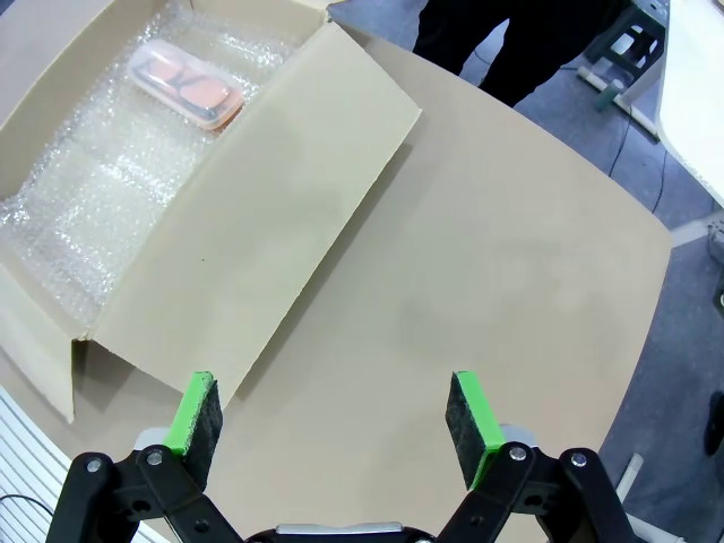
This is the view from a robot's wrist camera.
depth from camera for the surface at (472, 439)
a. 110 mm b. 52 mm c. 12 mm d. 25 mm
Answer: a
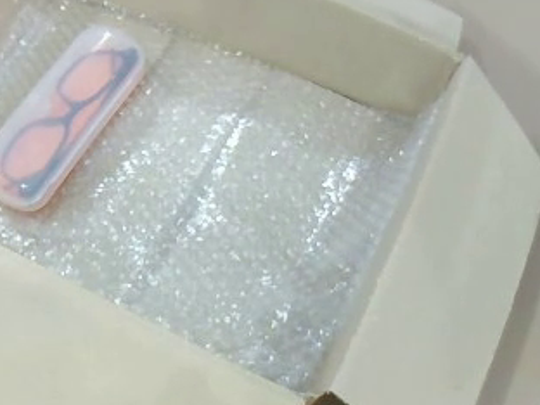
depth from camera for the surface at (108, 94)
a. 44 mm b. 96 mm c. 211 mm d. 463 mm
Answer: d
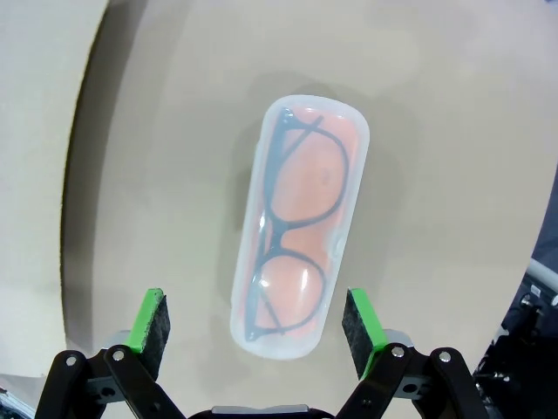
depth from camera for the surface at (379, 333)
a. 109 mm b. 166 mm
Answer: a
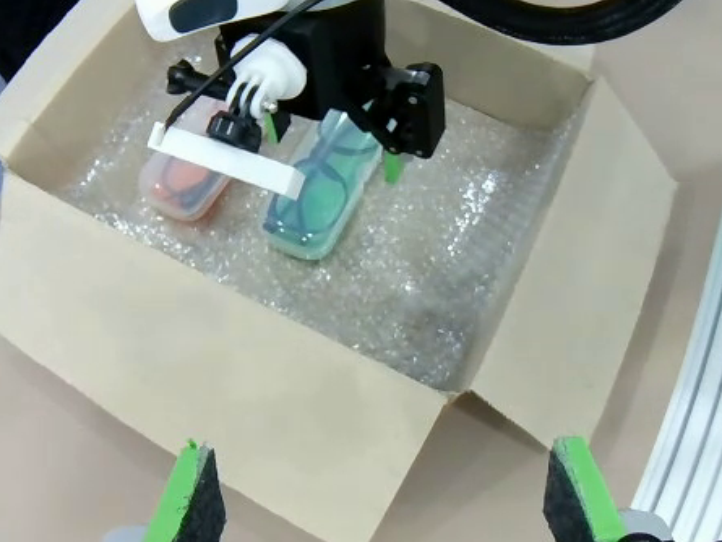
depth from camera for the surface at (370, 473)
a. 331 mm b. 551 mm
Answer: a
